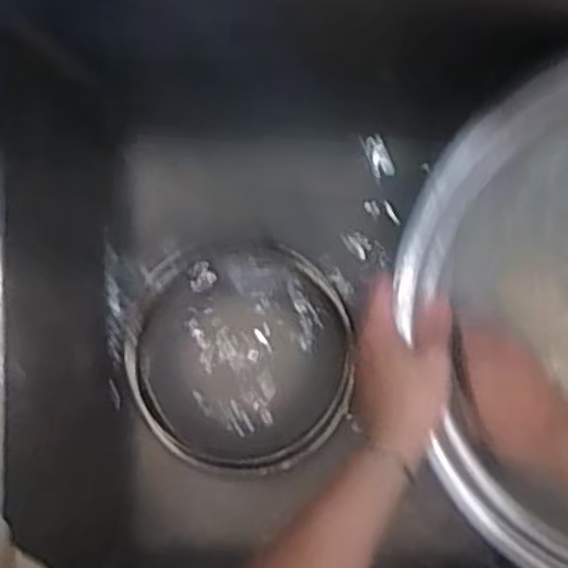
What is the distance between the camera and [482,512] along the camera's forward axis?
604mm

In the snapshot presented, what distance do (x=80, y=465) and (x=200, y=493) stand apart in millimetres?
111

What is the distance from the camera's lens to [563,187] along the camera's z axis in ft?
2.243

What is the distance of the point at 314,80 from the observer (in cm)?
77.5

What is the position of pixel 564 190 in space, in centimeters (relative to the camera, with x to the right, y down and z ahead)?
(24.1, -8.0, 68.5)

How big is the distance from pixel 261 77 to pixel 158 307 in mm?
245

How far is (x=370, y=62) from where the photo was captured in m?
0.780

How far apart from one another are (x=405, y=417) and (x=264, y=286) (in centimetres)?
19.4

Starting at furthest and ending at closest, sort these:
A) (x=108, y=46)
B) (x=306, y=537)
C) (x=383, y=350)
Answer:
(x=108, y=46) > (x=383, y=350) > (x=306, y=537)

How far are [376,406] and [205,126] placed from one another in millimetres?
328

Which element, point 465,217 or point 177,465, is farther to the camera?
point 177,465

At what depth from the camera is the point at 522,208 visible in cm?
67.7

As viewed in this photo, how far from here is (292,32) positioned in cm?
75.3

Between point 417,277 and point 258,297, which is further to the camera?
point 258,297

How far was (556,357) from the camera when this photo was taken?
70.6 cm

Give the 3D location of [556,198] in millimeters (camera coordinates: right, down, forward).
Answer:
(234, -73, 685)

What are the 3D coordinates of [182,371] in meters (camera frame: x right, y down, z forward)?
(-0.094, 0.080, 0.712)

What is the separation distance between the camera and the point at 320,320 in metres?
0.703

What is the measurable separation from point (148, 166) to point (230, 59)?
0.420 ft

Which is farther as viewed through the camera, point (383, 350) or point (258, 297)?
point (258, 297)

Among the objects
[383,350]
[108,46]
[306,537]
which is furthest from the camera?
[108,46]

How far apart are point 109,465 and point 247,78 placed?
38.6 cm

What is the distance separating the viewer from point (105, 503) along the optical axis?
0.703m
